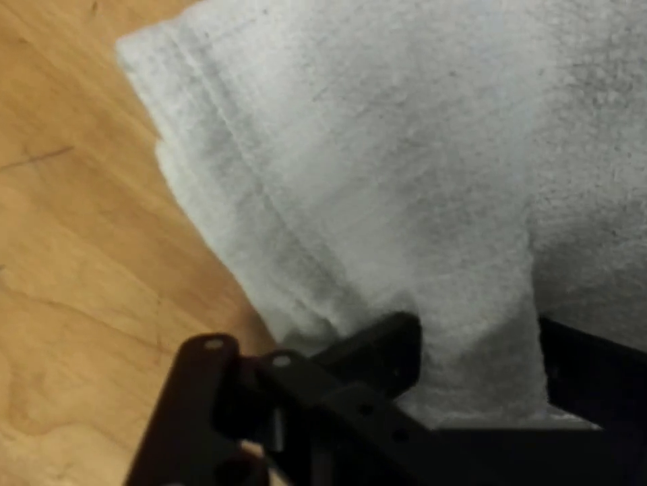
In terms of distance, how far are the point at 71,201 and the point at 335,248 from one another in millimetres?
81

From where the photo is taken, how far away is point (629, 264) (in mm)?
128

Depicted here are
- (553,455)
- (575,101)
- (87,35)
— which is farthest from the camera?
(87,35)

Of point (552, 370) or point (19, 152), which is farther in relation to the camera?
point (19, 152)

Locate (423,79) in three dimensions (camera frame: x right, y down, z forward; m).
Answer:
(0.026, -0.042, 0.125)

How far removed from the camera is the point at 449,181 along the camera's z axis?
12.9cm

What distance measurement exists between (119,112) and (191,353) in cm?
7.5

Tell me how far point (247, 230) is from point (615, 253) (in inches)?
4.05

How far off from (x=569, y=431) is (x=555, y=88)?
0.08 metres

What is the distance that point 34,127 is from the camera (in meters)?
0.15

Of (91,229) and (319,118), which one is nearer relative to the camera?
(319,118)

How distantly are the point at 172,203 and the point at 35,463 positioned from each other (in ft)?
0.35

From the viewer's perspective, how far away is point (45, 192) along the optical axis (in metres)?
0.16

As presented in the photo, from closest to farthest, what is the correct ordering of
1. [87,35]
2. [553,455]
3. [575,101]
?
[553,455] < [575,101] < [87,35]

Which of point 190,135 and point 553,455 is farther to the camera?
point 190,135

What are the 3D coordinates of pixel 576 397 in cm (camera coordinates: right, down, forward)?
(7.0, 4.3, 13.2)

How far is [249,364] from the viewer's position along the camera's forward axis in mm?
117

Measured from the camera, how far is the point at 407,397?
15.0 cm

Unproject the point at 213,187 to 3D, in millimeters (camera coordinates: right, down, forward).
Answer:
(-31, -16, 143)

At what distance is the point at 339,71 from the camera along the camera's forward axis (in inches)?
5.15

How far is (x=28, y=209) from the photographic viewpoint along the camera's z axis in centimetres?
15.9

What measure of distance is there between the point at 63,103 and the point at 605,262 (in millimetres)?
160

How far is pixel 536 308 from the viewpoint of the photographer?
137 mm
